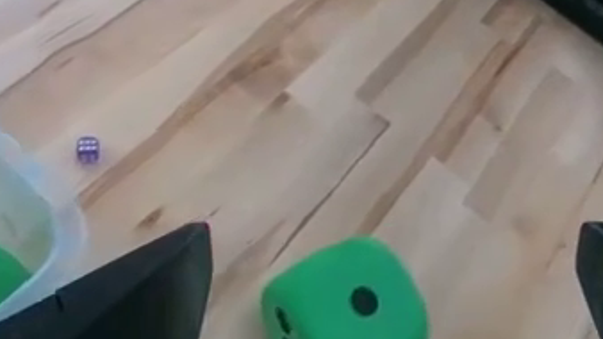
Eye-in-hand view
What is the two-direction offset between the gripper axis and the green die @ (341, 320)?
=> Go 1.3 cm to the left and 14.8 cm down.
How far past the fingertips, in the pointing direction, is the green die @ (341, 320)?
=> About 17.3 cm along the axis.
